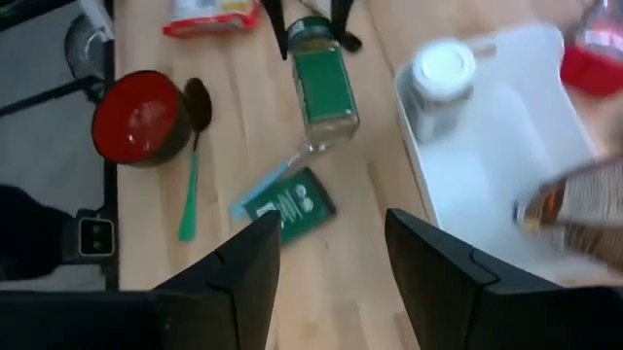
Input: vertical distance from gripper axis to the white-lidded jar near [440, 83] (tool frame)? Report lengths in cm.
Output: 3.6 cm up
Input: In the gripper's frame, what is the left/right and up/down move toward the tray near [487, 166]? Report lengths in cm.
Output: 16.6 cm right and 4.9 cm down
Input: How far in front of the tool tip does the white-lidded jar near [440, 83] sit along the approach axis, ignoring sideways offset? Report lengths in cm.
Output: 14.8 cm
